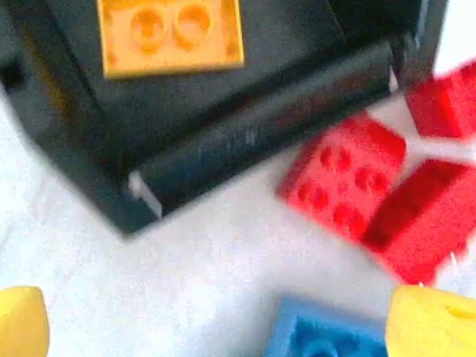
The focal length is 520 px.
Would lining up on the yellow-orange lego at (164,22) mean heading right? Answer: no
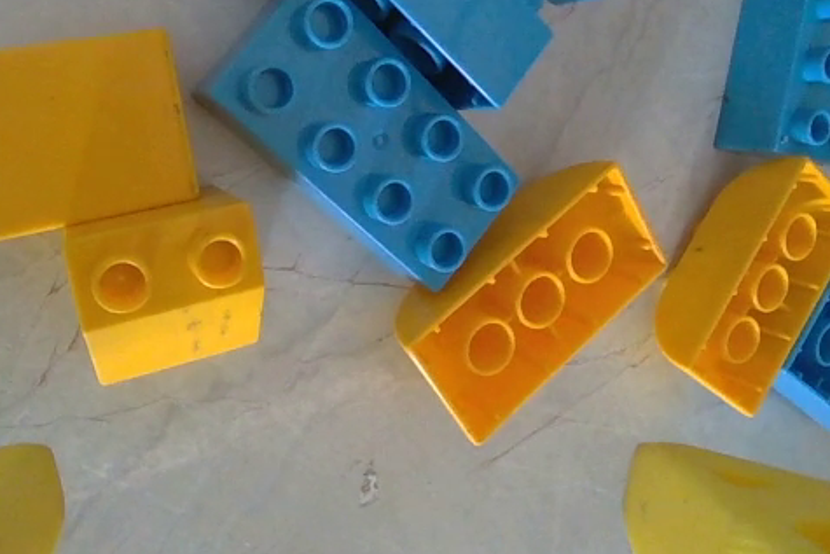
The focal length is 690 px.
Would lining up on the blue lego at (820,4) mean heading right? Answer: yes
